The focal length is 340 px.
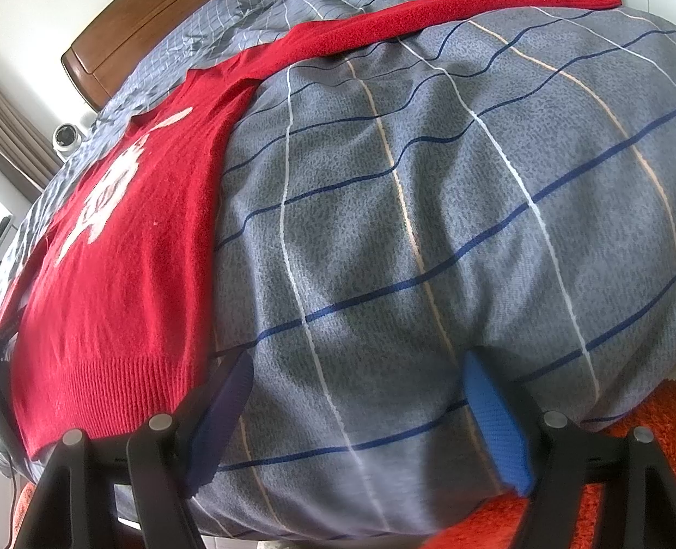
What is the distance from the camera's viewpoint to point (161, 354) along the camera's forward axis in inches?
5.07

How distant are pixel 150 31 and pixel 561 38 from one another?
188.2 centimetres

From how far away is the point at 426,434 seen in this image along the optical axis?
9.1 cm

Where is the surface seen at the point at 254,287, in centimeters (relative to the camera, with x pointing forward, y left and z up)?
(13.1, 3.3, -0.5)

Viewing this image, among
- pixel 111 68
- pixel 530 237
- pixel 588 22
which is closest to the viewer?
pixel 530 237

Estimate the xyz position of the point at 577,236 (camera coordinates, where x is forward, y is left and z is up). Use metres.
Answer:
(0.084, -0.075, 0.011)

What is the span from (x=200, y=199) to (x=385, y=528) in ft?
0.573

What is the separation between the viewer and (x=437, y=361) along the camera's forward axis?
0.096m

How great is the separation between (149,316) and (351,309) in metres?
0.104

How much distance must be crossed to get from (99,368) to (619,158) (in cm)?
25.4

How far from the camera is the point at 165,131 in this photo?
0.296m

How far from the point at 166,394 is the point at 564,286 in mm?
152

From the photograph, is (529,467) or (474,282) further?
(474,282)

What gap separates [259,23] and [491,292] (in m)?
0.777

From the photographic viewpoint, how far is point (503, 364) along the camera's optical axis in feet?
0.294

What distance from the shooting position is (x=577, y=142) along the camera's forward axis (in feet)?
0.299

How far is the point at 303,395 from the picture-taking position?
0.107 metres

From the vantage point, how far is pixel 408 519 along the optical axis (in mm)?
91

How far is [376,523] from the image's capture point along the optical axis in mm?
96

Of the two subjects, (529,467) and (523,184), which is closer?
(529,467)

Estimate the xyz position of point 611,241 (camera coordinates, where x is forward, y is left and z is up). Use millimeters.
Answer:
(78, -86, 10)

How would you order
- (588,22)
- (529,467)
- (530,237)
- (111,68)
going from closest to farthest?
(529,467) < (530,237) < (588,22) < (111,68)

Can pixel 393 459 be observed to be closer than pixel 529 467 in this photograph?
No
